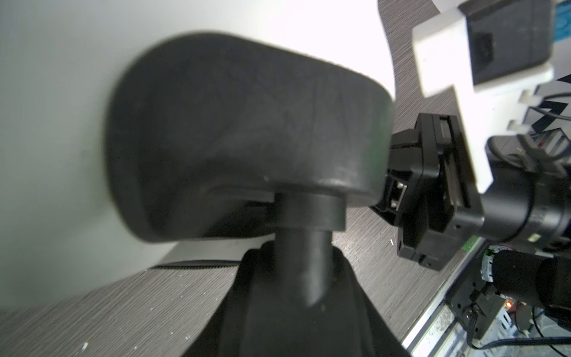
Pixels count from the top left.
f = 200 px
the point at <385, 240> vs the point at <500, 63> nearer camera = the point at <500, 63>
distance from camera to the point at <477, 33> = 85 mm
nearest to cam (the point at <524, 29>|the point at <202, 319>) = the point at <524, 29>
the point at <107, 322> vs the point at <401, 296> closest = the point at <107, 322>
